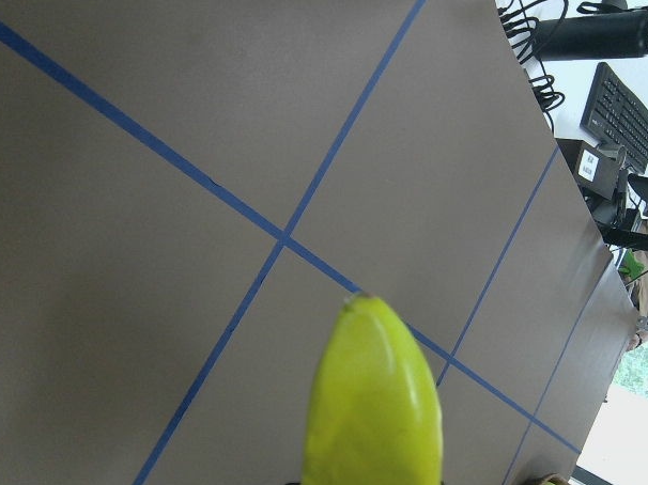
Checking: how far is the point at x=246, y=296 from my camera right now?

Depth: 48.5 centimeters.

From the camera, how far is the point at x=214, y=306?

Roughly 46.3 centimeters.

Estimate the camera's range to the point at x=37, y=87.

33.5 centimeters from the camera.

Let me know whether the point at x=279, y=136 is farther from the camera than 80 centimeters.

no

